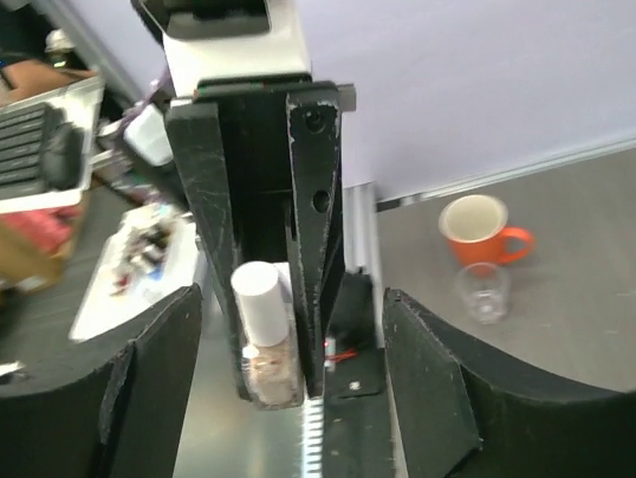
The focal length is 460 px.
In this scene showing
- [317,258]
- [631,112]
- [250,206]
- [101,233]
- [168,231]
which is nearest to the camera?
[317,258]

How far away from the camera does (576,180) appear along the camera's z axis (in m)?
0.731

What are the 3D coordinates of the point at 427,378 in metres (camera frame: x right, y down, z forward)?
(0.022, 0.027, 0.092)

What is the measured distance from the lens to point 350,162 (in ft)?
2.800

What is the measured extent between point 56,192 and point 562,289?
71.9cm

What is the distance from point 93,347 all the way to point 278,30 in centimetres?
14.4

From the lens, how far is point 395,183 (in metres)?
0.891

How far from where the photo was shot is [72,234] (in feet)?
8.722

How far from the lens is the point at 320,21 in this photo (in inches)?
25.79

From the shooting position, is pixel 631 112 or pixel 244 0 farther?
pixel 631 112

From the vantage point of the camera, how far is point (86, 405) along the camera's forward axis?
66 mm

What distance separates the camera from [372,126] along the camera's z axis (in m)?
0.791

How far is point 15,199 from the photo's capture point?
2.228 feet

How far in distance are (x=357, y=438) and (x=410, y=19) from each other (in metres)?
0.579

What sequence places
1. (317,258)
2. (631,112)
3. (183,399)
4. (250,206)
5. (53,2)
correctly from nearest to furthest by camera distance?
(183,399) → (317,258) → (250,206) → (53,2) → (631,112)

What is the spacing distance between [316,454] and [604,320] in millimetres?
413

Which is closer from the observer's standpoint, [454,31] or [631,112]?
[454,31]

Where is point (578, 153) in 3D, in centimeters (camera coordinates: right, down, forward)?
(43.2, -14.2, 78.1)

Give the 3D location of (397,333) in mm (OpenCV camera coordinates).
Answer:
(20, 24, 120)

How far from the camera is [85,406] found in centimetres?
6.6

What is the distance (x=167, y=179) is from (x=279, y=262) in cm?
33.4

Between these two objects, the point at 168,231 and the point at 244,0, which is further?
the point at 168,231

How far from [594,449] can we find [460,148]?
825 mm
